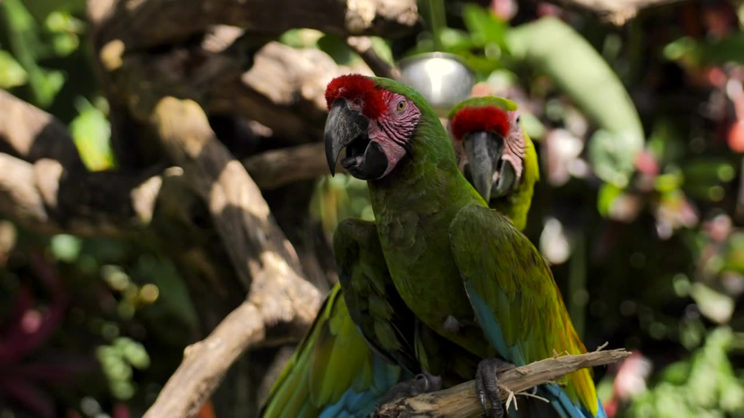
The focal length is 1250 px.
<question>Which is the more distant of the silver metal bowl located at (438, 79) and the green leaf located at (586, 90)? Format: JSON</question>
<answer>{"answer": "green leaf"}</answer>
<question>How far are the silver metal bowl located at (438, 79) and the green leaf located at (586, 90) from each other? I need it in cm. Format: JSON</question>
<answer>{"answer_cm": 57.9}</answer>
